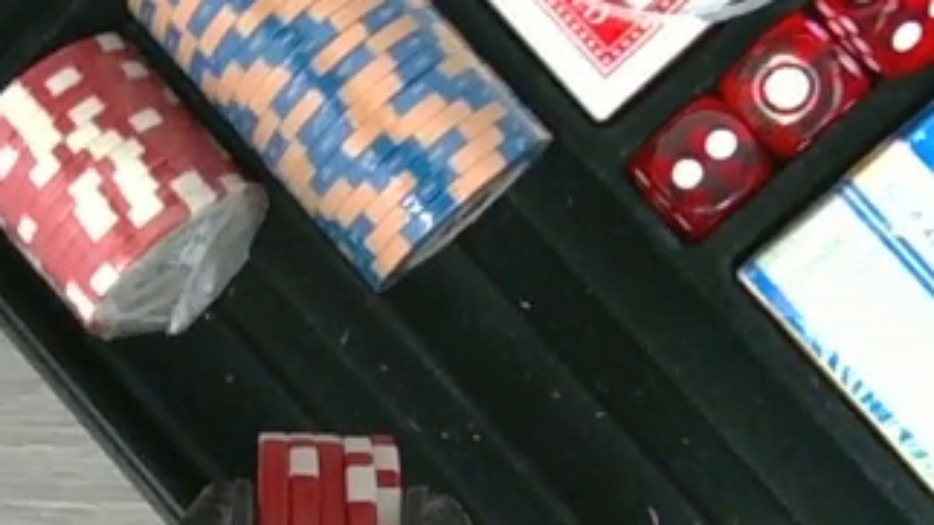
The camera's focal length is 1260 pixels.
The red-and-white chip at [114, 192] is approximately 5 centimeters in width.
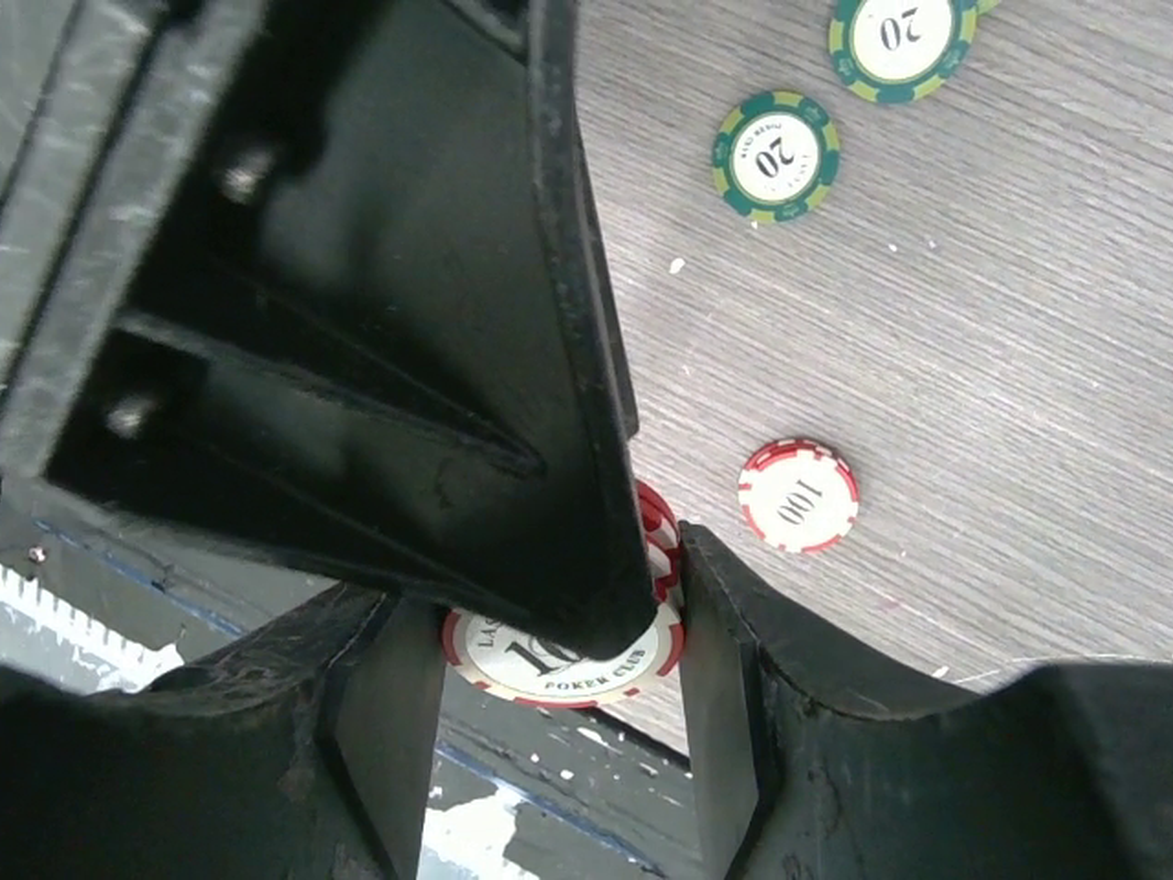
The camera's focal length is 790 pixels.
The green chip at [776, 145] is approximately 4 centimeters in width.
